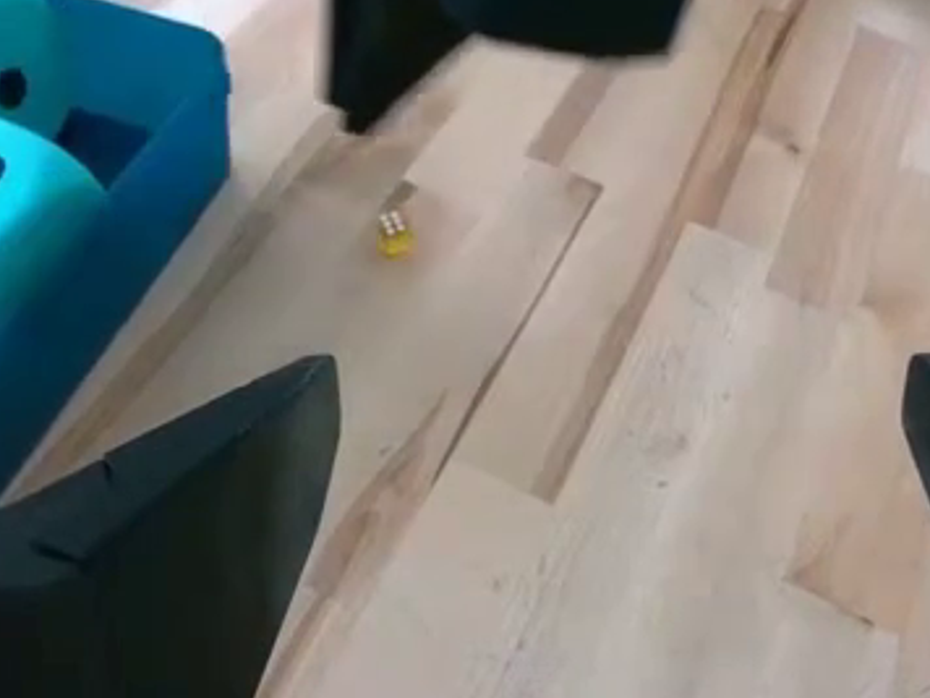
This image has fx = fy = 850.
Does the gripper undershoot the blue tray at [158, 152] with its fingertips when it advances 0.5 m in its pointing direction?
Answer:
No.
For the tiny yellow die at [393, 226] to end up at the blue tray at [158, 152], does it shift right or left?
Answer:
left
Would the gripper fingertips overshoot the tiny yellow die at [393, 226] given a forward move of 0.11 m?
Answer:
No.
